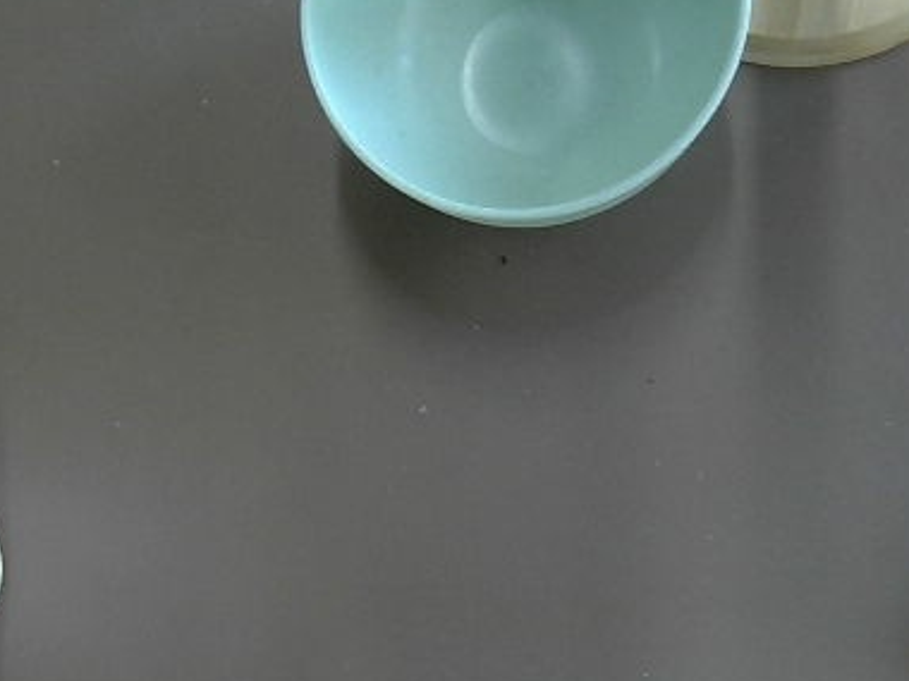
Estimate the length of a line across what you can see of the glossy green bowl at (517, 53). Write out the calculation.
Physical size ~ 12.8 cm
Opposite edges: (307, 59), (737, 59)
Size in the image = 737 - 307 = 430 px
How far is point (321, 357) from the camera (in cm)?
38.0
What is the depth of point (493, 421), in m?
0.371
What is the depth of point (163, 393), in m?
0.385
